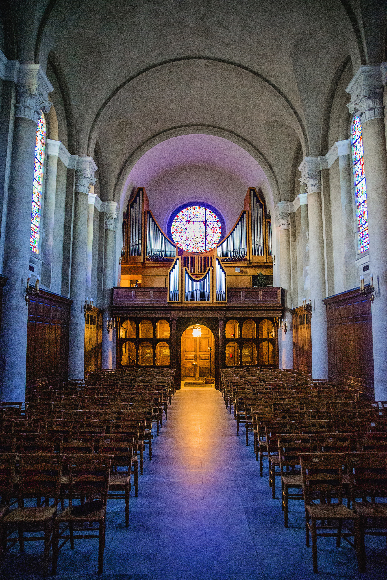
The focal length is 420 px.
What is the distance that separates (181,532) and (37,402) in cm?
526

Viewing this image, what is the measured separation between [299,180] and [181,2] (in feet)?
26.5

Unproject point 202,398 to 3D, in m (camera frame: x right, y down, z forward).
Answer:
(0.37, 4.36, 16.70)

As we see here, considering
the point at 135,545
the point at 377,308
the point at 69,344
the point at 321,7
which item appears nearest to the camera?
the point at 135,545

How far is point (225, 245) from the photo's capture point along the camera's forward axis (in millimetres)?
25781

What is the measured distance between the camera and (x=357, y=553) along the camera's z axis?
12.5ft

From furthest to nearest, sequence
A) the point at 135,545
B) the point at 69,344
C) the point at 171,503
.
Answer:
the point at 69,344
the point at 171,503
the point at 135,545

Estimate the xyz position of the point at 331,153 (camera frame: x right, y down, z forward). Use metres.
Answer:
(5.29, -5.20, 15.93)

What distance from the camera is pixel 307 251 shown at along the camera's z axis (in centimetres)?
1992

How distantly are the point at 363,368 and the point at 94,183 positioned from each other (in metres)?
12.6

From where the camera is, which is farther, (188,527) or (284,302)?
(284,302)

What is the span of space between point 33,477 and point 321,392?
8.82m

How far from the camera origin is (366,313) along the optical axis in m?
12.2

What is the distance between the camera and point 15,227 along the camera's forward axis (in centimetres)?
1063

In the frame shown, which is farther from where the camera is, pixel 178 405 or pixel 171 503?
pixel 178 405

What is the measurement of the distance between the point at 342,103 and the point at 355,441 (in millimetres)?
13655

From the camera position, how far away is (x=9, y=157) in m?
10.9

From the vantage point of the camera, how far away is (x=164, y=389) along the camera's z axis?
489 inches

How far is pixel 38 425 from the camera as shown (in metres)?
6.01

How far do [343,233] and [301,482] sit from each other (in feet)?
39.2

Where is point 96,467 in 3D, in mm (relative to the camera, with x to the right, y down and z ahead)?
(-999, 1823, 4289)

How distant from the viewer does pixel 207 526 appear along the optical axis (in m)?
4.70

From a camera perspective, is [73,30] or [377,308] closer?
[377,308]
